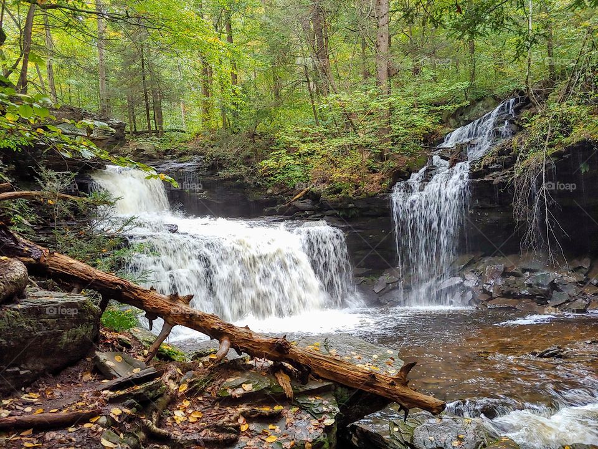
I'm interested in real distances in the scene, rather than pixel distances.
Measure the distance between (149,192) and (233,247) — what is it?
5.06m

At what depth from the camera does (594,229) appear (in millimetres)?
10641

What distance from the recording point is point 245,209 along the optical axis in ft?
51.3

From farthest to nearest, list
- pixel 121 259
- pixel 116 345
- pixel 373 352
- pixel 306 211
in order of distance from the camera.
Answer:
1. pixel 306 211
2. pixel 121 259
3. pixel 373 352
4. pixel 116 345

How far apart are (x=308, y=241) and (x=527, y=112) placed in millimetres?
7242

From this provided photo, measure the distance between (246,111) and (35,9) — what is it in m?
11.4

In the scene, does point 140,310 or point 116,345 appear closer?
point 116,345

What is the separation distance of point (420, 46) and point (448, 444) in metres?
14.3

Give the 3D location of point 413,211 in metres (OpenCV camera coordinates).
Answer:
(3.53, -0.41, 12.30)

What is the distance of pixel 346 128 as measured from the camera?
1557 centimetres

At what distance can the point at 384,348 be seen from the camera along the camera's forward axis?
535cm

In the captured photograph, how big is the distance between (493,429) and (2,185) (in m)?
6.04

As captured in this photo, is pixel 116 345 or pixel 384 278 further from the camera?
pixel 384 278

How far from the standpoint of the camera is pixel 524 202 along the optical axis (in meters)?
10.6

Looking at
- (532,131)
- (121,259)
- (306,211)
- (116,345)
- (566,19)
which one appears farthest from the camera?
(306,211)

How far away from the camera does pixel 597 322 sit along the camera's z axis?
28.0ft

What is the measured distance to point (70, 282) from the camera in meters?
4.06

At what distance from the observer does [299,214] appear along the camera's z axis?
13.9m

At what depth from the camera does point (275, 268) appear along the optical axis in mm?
10852

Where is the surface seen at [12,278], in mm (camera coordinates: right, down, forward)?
(-2359, 443, 3277)

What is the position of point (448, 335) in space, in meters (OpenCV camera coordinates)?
(3.05, 2.26, 8.12)

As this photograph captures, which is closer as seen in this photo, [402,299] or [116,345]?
[116,345]

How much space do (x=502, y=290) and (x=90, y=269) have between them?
10146mm
